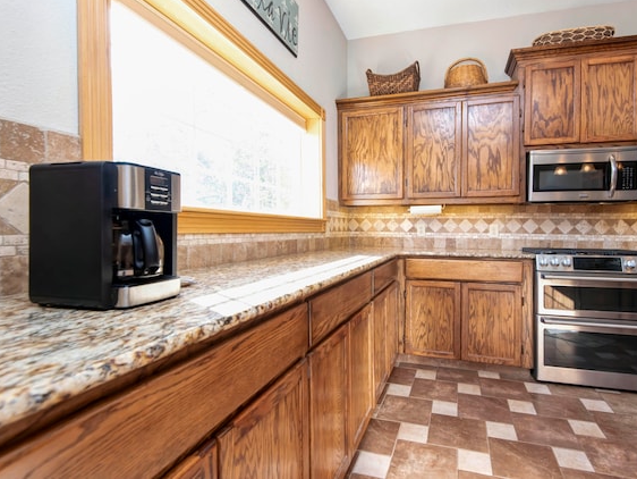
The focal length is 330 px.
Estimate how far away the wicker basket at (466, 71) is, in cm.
277.0
